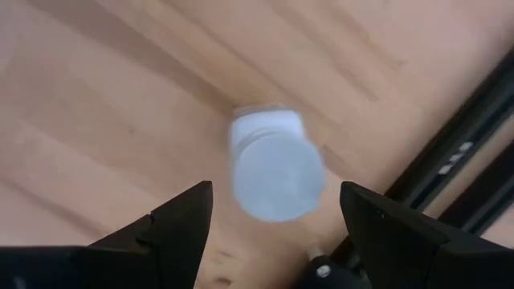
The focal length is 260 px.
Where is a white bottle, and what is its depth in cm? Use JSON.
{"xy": [277, 161], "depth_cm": 11.0}
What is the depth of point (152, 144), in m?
0.187
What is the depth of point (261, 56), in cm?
17.8
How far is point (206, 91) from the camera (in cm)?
18.1
